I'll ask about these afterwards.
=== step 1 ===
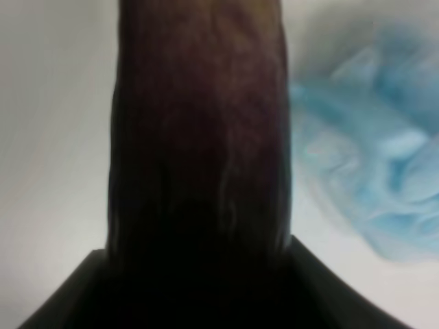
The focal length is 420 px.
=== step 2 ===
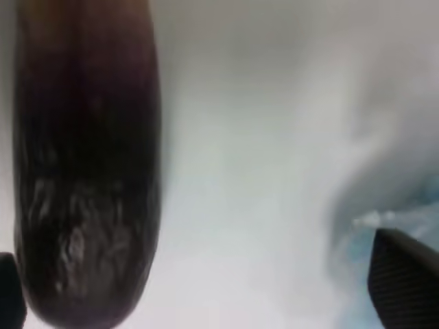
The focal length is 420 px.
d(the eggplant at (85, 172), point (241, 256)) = 0.09 m
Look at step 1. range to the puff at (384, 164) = 0.20 m
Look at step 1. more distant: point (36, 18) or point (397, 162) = Point (36, 18)
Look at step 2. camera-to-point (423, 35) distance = 0.16 m
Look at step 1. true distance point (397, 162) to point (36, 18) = 0.21 m
